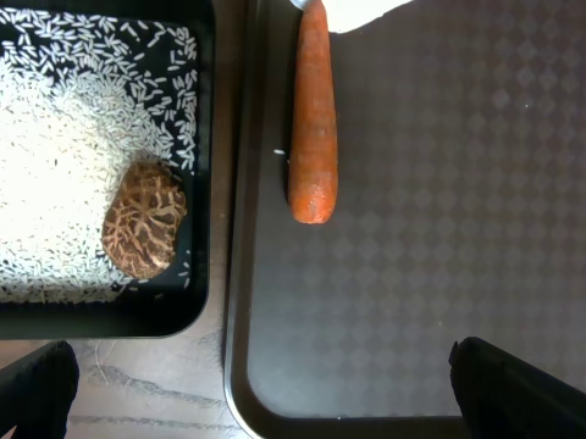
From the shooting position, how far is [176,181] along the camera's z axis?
0.731 ft

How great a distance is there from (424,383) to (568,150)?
0.631 feet

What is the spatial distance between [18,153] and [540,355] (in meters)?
0.363

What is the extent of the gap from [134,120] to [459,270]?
0.230 m

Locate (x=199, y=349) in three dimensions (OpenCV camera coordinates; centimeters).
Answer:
(-5.7, 7.9, 23.8)

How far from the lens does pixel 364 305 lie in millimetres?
260

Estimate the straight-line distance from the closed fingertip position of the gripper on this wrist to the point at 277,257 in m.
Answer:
0.153

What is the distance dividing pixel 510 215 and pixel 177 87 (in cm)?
23.7

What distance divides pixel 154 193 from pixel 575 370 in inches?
12.42

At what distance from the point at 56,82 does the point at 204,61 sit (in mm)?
85

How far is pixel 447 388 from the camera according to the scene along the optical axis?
10.82 inches

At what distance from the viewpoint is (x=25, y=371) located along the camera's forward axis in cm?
7.2

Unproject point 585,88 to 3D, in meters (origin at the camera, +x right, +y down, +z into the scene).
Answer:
(0.207, -0.093, 0.294)

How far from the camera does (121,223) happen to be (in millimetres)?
206

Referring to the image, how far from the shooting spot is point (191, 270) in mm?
236

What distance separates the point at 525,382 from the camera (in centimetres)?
7.4

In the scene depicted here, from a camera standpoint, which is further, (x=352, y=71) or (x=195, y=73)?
(x=352, y=71)

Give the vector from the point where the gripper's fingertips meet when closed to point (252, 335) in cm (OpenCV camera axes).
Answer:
(-1.8, 3.8, 15.0)

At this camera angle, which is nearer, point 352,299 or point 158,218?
point 158,218

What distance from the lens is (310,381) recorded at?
25.3 centimetres

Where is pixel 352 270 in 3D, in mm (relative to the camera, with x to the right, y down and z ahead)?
(37, 32, 258)

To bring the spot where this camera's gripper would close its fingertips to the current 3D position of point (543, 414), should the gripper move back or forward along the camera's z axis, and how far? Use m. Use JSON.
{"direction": "back", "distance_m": 0.025}

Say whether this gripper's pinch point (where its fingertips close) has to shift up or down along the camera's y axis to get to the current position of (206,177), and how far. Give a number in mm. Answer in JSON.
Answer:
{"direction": "up", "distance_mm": 59}

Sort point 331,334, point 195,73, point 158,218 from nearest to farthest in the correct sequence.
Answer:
point 158,218
point 195,73
point 331,334

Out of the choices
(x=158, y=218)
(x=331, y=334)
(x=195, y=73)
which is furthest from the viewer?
(x=331, y=334)

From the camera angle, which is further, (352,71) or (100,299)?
(352,71)

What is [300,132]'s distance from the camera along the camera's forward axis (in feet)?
0.749
